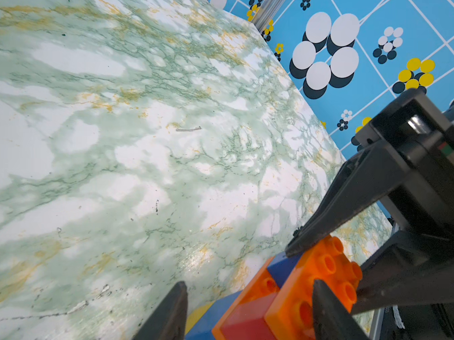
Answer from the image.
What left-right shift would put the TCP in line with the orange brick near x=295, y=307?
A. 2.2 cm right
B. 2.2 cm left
A
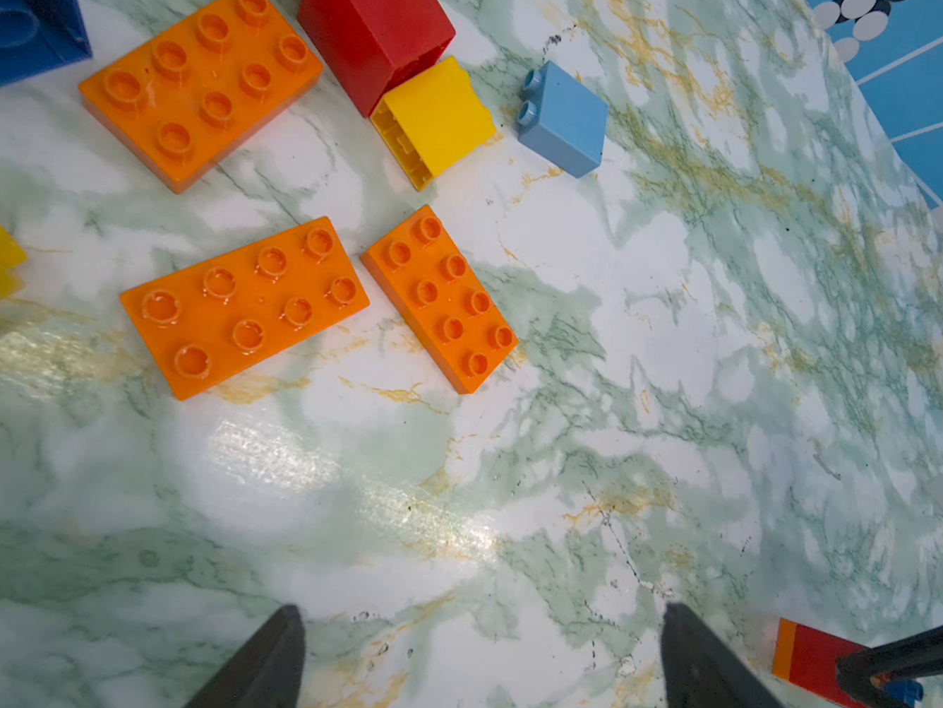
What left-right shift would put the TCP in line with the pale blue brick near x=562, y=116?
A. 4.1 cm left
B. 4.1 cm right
B
